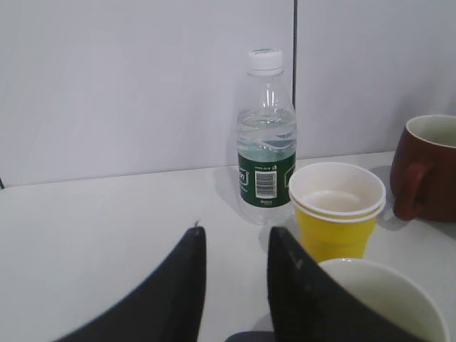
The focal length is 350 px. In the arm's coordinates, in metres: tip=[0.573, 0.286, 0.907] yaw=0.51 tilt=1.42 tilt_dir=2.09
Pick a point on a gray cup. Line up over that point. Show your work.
Gray cup: at (385, 300)
Spot straight below the gripper: below the picture
Offset right in the picture ≈ 0.084 m
Offset up in the picture ≈ 0.049 m
Picture right, in the arm's axes = (cos(yaw), sin(yaw)) = (cos(0.51), sin(0.51)) = (0.873, 0.488)
Picture up, in the arm's axes = (-sin(yaw), cos(yaw)) = (-0.488, 0.873)
Move = offset right × picture right + offset up × picture up = 0.084 × (0.873, 0.488) + 0.049 × (-0.488, 0.873) = (0.049, 0.084) m
Target = tip + move = (0.573, 0.286) + (0.049, 0.084) = (0.622, 0.370) m
Length of the move = √(0.049² + 0.084²) = 0.097 m
Lined up already (within 0.02 m)? 0.097 ≥ 0.02, so no
